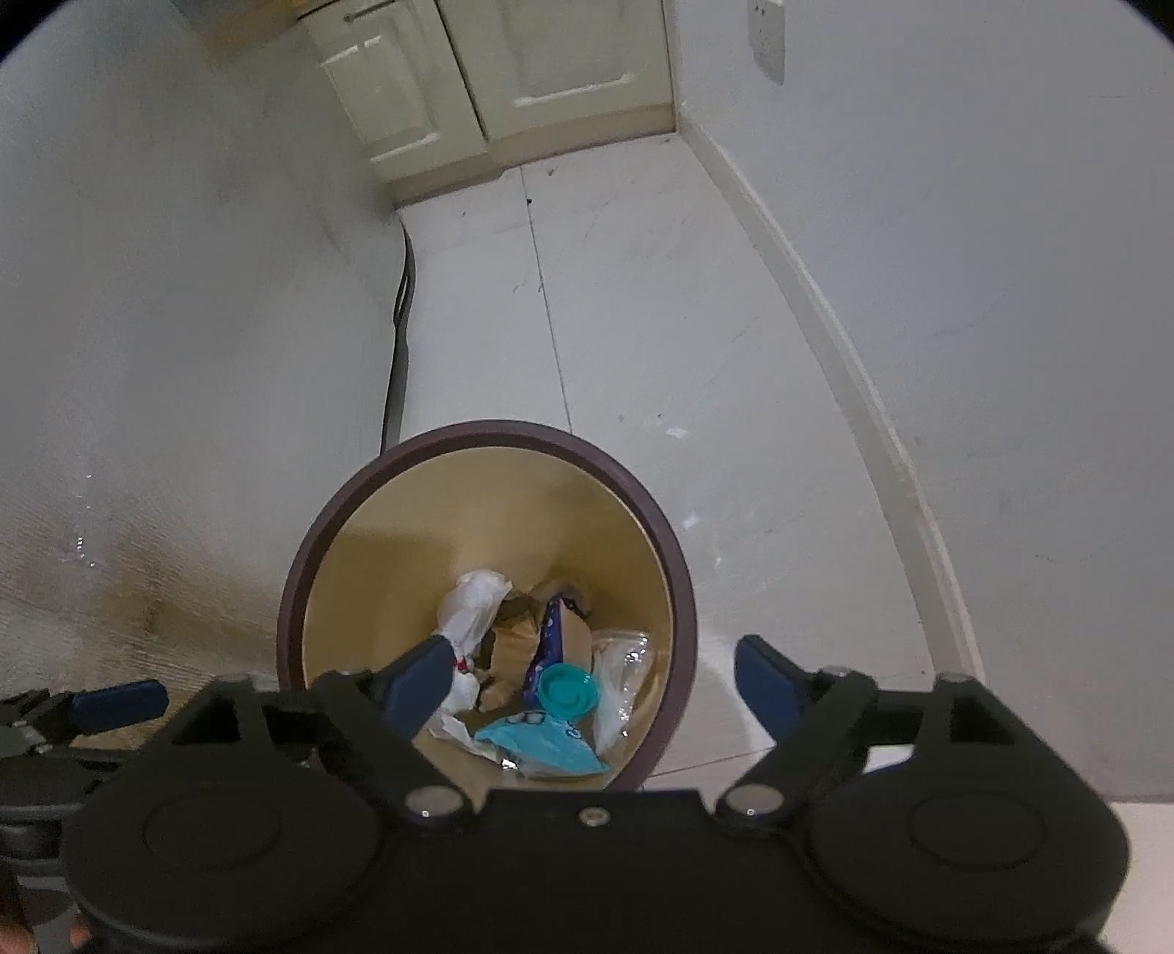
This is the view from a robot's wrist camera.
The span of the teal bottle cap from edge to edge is 5.3 cm.
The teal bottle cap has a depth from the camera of 44.3 cm.
